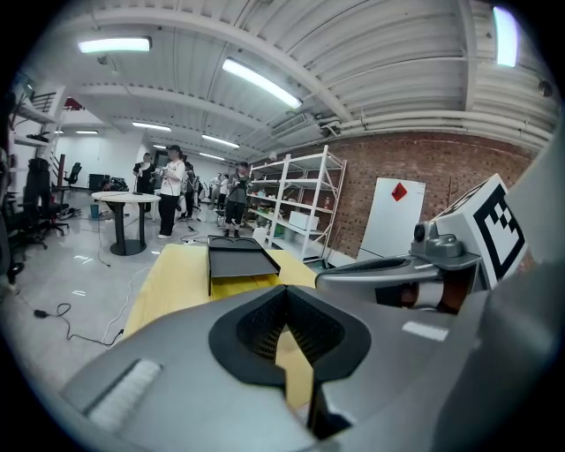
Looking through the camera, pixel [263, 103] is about 5.896 m away.
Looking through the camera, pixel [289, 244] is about 7.531 m away.
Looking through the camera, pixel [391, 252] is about 3.329 m away.
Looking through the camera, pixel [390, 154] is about 4.597 m away.
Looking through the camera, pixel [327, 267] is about 6.577 m away.
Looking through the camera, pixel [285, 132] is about 7.722 m away.
